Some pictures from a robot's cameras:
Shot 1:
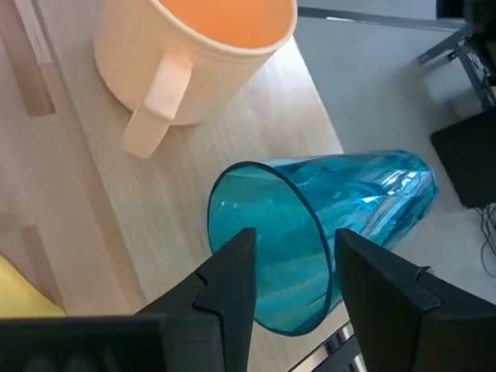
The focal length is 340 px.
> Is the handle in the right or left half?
Left
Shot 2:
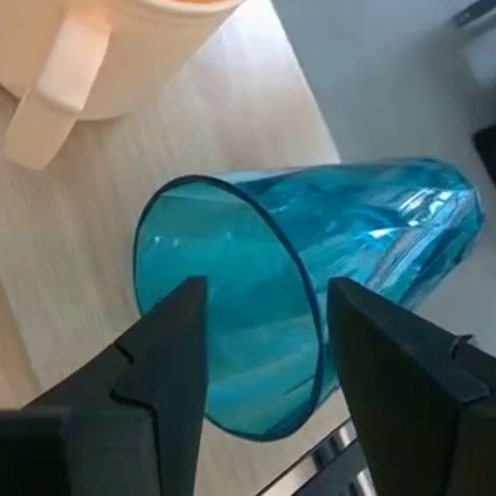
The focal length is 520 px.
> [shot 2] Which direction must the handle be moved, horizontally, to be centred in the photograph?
Right
